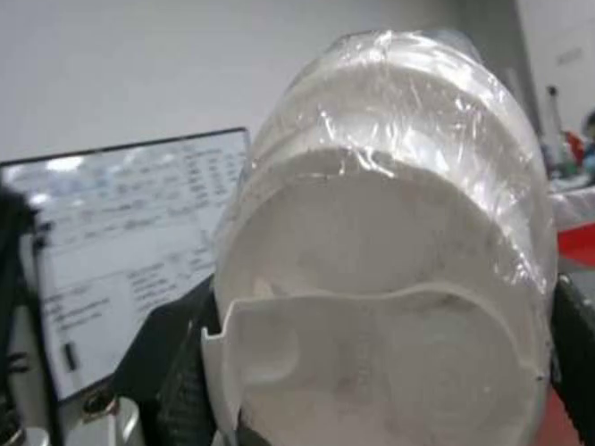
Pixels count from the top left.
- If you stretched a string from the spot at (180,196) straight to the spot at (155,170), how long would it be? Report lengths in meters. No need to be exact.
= 0.2
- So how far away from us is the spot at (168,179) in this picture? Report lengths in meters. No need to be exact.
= 2.5
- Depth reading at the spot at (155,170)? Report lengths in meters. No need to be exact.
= 2.5
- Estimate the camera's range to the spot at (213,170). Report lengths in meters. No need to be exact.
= 2.7
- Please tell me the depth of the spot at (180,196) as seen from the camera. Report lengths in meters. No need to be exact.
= 2.5
